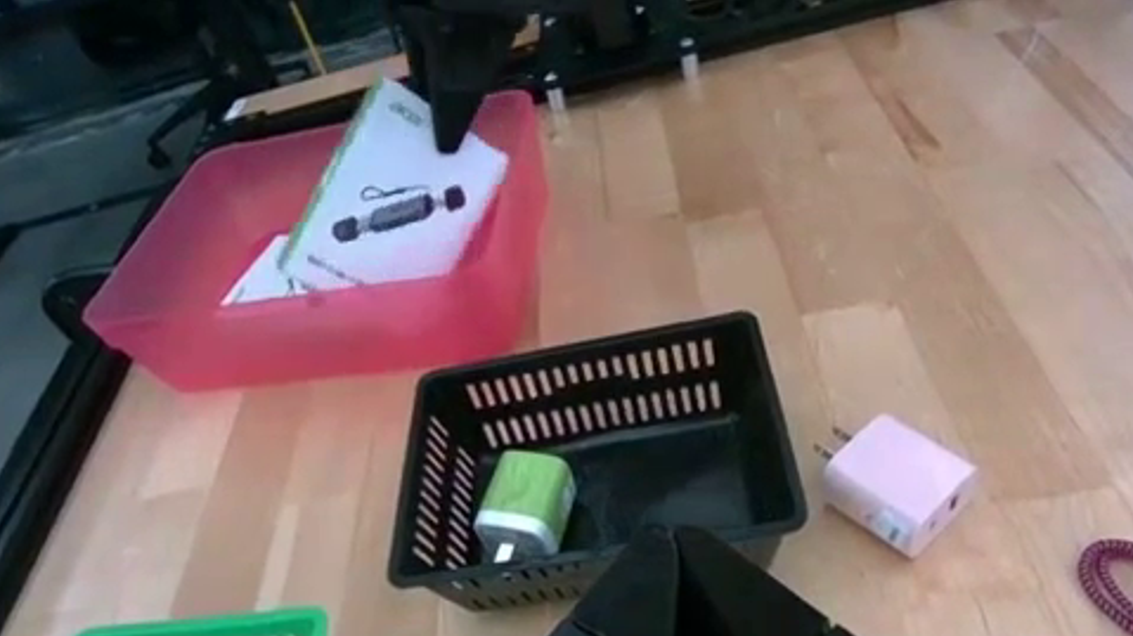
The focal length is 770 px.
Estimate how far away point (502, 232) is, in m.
0.411
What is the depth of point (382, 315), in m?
0.408
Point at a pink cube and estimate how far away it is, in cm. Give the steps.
Location: (902, 483)
Edge pixels: (841, 444), (953, 519)
Size in the image = sqrt((953 - 841)^2 + (519 - 444)^2) = 135 px
True size ≈ 5.0 cm
Distance from the camera = focal length * true size / size in the image = 770 * 5.0 / 135 = 28.5 cm
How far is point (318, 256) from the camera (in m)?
0.405
